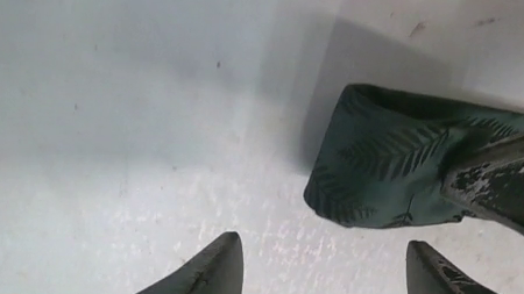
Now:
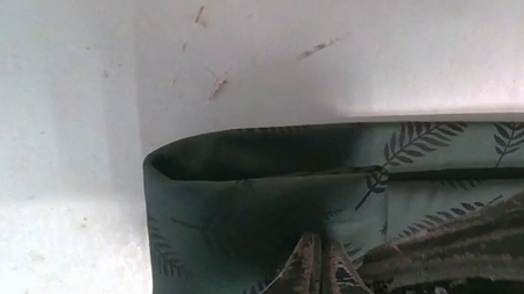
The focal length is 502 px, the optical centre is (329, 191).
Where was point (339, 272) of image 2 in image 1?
on the gripper
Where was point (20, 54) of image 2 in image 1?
out of view
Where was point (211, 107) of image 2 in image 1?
[407, 44]
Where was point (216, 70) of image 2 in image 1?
[420, 15]
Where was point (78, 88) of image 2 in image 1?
out of view
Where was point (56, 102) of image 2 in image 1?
[306, 5]
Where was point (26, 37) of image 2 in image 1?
out of view
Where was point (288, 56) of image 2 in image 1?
[469, 20]
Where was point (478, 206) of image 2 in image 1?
out of view
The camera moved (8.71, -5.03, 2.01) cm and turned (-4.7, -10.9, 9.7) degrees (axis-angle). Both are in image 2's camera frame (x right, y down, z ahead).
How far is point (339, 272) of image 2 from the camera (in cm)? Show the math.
Match in image 1: it moves with the camera, so can't triangulate
Depth ≈ 11.2 cm
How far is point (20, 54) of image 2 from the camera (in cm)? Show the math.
Match in image 1: out of view, so can't triangulate
Depth ≈ 13.1 cm
